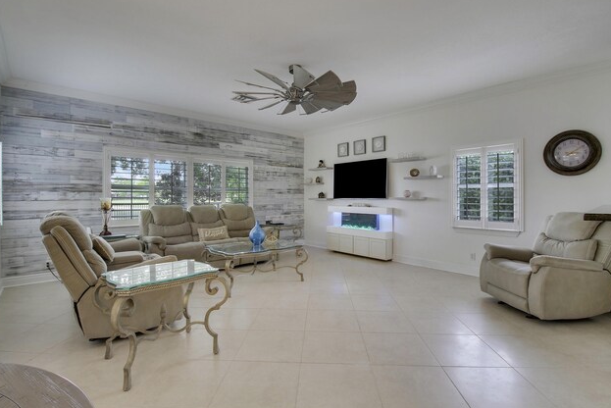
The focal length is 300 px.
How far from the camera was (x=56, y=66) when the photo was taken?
3782mm

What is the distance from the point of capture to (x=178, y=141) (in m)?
5.70

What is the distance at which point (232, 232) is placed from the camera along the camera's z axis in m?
5.85

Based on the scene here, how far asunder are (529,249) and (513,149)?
5.07 feet

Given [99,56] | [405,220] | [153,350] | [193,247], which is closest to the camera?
[153,350]

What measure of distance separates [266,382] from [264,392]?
101 millimetres

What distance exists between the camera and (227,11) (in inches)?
105

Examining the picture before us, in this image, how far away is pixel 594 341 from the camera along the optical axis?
8.64 ft

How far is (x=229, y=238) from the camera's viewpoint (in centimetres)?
549

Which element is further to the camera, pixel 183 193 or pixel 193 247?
pixel 183 193

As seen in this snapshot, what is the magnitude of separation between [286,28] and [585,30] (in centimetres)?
295

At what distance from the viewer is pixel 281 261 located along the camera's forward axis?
5.72 meters

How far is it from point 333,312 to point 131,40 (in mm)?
3630

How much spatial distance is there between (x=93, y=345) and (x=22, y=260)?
2.90 m

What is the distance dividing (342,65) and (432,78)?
54.6 inches

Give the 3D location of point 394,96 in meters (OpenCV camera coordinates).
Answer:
(1.46, -1.76, 4.90)

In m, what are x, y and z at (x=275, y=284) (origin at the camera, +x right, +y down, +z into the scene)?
(-0.44, 1.16, 4.26)

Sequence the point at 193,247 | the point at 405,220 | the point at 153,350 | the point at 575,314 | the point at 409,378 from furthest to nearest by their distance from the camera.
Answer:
the point at 405,220 → the point at 193,247 → the point at 575,314 → the point at 153,350 → the point at 409,378

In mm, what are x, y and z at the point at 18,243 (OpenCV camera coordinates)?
(-4129, 570, 4247)

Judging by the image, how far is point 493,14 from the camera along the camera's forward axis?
8.84ft

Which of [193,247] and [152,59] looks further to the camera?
[193,247]

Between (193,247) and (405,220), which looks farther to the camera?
(405,220)

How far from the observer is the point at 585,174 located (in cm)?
381
